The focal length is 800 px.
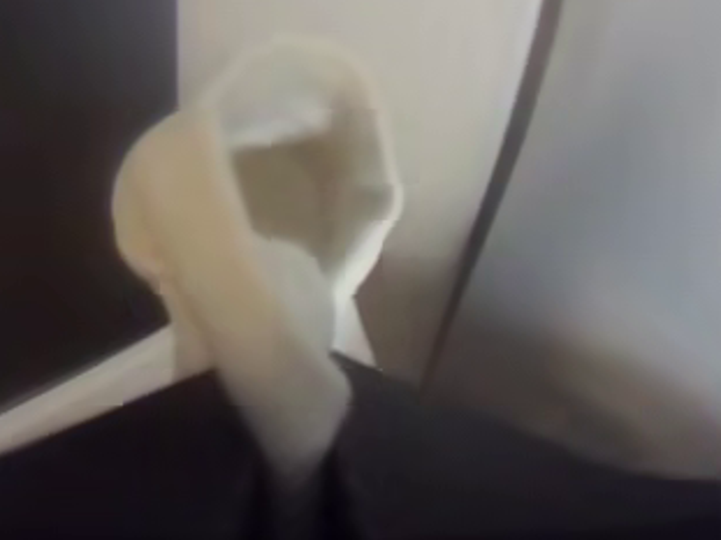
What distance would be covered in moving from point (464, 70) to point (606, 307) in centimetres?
25.2

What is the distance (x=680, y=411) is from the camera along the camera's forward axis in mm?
679

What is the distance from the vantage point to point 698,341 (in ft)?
2.09

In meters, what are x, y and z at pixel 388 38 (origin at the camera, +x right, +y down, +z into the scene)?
(0.030, -0.229, 0.772)

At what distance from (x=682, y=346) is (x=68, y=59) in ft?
2.65

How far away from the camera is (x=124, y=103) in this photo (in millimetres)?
1077

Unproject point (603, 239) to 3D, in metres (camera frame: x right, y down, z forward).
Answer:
(0.212, -0.022, 0.674)

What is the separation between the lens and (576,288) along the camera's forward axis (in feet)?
2.36

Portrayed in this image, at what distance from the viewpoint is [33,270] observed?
3.665 feet

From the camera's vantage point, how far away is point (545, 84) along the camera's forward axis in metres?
0.65

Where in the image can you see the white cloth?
(295, 188)

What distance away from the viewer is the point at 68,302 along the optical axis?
120.8 centimetres

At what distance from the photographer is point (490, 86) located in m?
0.70
